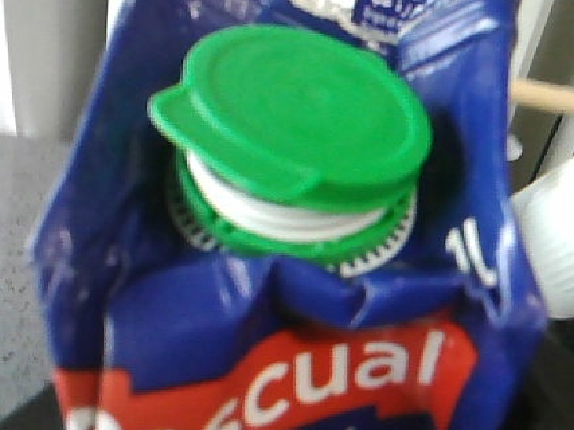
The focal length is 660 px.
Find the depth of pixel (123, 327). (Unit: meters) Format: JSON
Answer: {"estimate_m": 0.073}
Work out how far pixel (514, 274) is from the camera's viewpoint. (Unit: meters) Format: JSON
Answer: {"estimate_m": 0.068}
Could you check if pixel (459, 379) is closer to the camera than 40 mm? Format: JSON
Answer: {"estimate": false}
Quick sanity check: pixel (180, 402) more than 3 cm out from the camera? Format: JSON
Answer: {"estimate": true}
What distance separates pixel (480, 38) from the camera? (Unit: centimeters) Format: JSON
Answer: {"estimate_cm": 8.8}
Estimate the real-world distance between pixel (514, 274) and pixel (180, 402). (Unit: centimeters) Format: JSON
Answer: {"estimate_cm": 3.8}
